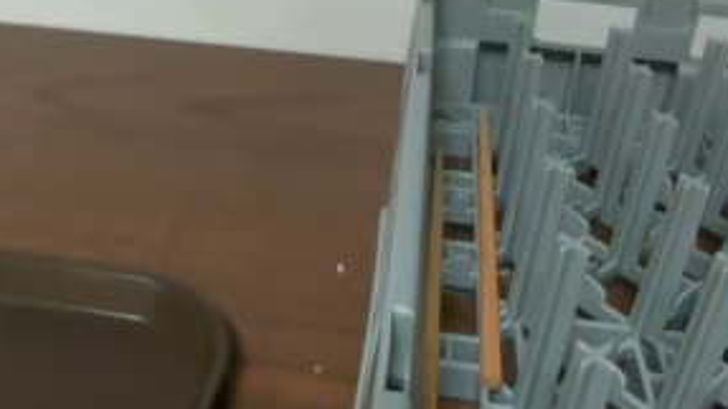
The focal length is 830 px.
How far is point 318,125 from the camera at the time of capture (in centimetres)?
52.1

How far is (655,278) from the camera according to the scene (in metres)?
0.336

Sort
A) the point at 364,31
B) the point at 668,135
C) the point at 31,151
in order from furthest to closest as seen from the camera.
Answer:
the point at 364,31
the point at 31,151
the point at 668,135

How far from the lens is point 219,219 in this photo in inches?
16.80

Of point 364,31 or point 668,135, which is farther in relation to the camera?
point 364,31

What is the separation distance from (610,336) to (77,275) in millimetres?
233

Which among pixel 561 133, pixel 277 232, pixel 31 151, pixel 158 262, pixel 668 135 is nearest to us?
pixel 668 135

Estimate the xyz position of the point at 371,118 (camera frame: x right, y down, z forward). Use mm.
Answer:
(5, -56, 533)

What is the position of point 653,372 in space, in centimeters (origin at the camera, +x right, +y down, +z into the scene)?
(12.0, 6.9, 34.7)

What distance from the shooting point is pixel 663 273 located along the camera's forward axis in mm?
335

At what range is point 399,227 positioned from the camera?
10.03 inches

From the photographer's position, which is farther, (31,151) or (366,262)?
(31,151)

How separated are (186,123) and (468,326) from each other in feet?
0.783

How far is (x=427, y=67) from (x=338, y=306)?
11.6 centimetres

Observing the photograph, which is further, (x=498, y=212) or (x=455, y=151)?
(x=455, y=151)

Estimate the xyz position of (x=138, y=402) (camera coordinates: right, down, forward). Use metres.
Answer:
(-0.087, 0.076, 0.318)

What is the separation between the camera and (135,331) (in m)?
0.350

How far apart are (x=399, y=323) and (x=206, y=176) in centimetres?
26.2

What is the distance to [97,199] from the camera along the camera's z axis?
433mm

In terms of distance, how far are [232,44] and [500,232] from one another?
0.292 m

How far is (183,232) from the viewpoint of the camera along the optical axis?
0.416 metres

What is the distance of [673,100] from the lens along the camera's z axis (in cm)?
48.1

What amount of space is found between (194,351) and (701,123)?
311 mm
